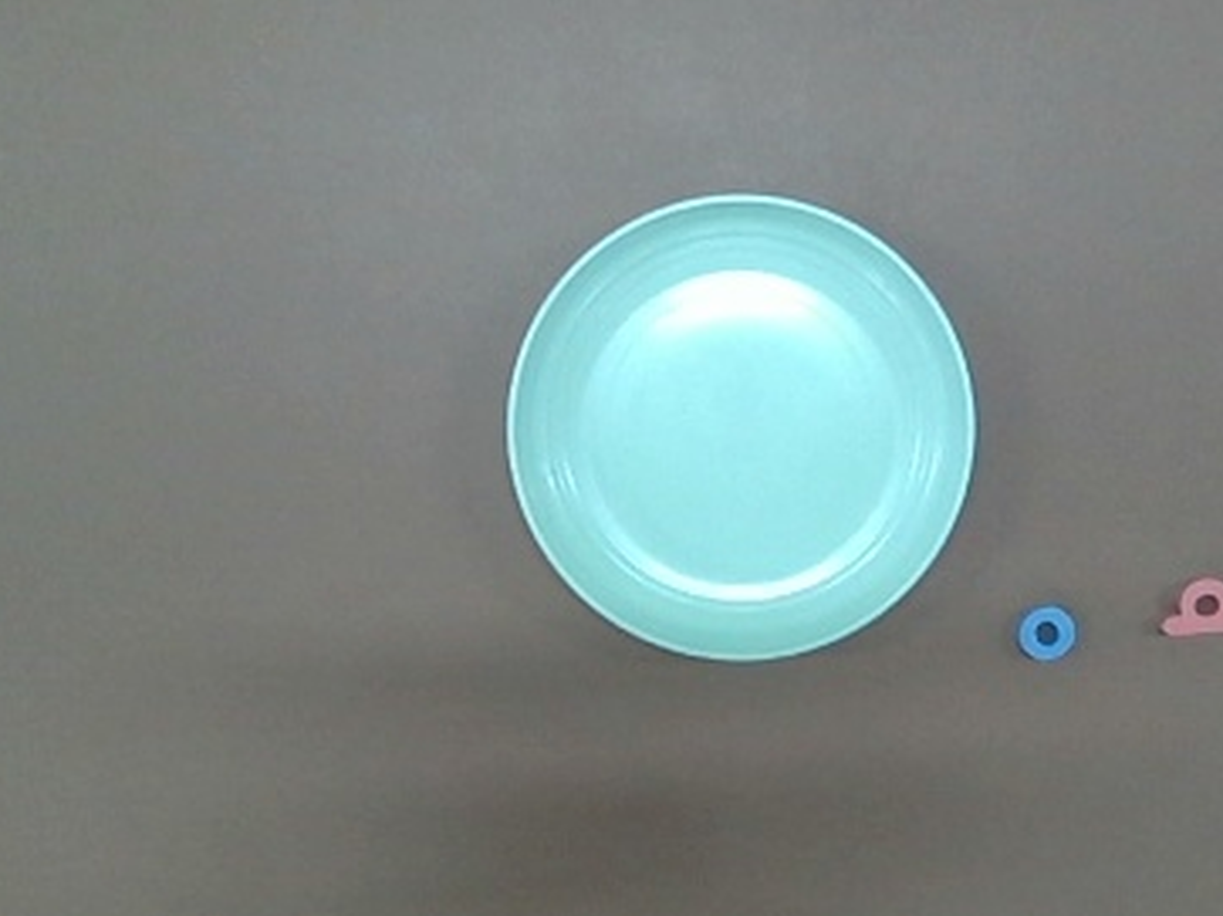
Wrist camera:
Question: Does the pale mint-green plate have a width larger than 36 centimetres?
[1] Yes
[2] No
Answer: [2]

